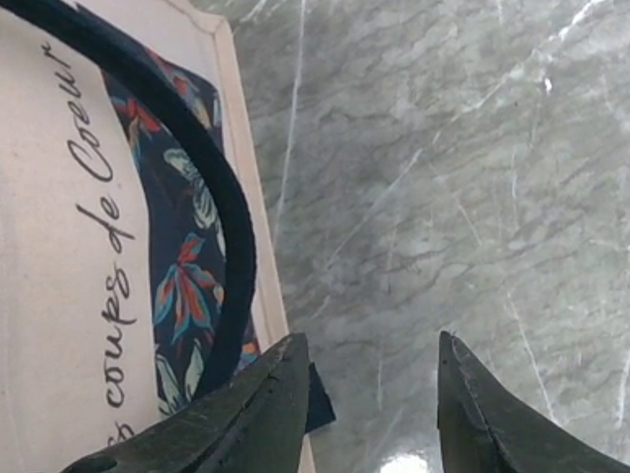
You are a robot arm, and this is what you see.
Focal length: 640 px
Query: Estimate the real-world distance between the spot at (537, 402) and the spot at (175, 141).
Result: Around 24.3 cm.
Query: Give me the range from the camera to the spot at (588, 139).
Result: I'd estimate 36.0 cm.
Query: Is the spot at (513, 385) further away from the camera than the spot at (175, 141)?
Result: yes
Query: What's the camera depth reading for the spot at (237, 98)?
Result: Roughly 42.3 cm from the viewpoint.
Query: Say whether the spot at (59, 17) sits closer to the lens than the spot at (537, 402) does.
Result: yes
